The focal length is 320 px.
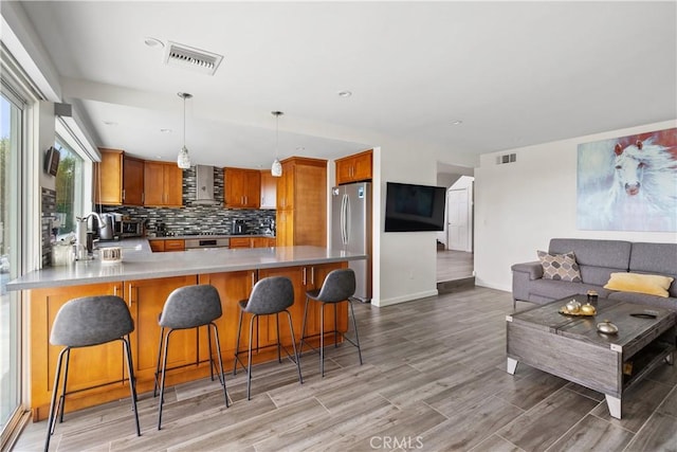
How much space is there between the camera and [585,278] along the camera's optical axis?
417cm

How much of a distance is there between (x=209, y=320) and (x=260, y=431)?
77 cm

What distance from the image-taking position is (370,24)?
1959mm

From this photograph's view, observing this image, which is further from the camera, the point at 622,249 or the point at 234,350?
the point at 622,249

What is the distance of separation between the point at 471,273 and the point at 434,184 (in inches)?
101

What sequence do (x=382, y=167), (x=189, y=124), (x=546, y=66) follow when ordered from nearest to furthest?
(x=546, y=66)
(x=189, y=124)
(x=382, y=167)

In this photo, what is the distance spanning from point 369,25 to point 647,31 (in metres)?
1.76

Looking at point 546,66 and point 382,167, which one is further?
point 382,167

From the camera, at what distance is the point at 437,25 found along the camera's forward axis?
1964mm

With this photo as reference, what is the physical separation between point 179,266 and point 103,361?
781mm

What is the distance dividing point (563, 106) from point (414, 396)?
326 centimetres

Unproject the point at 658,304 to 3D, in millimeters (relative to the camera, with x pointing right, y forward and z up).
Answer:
(3259, 3236, -797)

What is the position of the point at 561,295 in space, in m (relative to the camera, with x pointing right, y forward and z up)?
(2.75, 3.92, -0.86)

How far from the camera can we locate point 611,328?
2244 mm

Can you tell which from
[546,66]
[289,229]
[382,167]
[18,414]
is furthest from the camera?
[289,229]

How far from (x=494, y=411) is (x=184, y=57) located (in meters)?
3.32

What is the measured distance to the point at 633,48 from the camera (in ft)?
7.22

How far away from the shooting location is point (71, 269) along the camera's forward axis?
2.22 metres

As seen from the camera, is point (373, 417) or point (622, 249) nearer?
point (373, 417)

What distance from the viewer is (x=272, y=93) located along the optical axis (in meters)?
3.03

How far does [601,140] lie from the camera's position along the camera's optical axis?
14.3 feet

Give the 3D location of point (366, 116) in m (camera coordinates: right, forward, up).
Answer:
(0.33, 3.73, 1.28)

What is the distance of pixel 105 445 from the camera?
5.95ft
